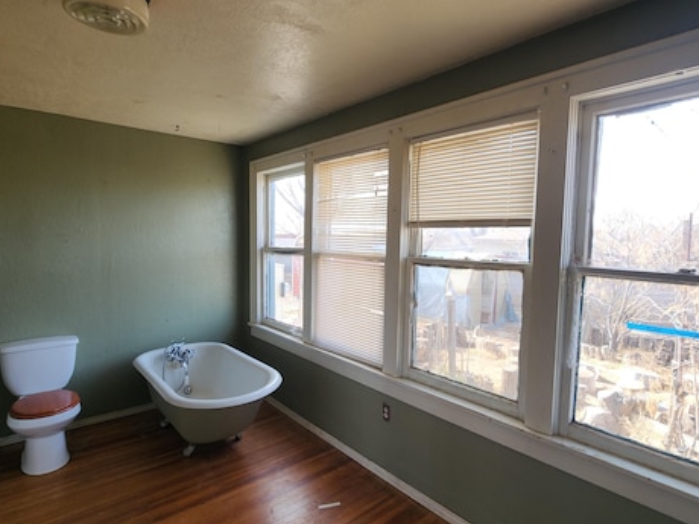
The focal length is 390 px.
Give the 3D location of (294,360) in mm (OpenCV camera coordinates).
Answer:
(-452, 838, 3297)

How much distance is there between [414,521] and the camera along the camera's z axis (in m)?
2.07

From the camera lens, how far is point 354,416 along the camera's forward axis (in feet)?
8.77

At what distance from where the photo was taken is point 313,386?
3.07 meters

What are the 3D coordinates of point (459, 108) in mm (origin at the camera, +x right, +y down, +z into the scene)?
(571, -779, 1991)

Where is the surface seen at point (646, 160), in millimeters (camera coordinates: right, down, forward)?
(1160, -393, 1465)

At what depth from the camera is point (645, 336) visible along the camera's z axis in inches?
57.4

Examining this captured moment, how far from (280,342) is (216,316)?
87cm

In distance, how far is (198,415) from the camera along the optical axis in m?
2.53

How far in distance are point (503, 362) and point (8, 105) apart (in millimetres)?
3647

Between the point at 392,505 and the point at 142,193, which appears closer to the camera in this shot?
the point at 392,505

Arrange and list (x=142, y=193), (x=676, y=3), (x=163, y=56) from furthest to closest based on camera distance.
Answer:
(x=142, y=193)
(x=163, y=56)
(x=676, y=3)

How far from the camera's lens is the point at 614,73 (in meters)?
1.45

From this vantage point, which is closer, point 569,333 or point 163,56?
point 569,333

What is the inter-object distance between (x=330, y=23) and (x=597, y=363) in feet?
5.95

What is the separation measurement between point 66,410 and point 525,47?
10.9ft

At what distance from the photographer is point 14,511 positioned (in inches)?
88.1

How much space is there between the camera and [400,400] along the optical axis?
7.63 ft

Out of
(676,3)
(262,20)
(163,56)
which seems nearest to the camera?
(676,3)

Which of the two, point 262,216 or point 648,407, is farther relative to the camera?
point 262,216

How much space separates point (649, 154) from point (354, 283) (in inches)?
71.1

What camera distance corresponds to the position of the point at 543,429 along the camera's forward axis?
166 cm

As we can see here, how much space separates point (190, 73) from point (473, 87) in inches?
59.5
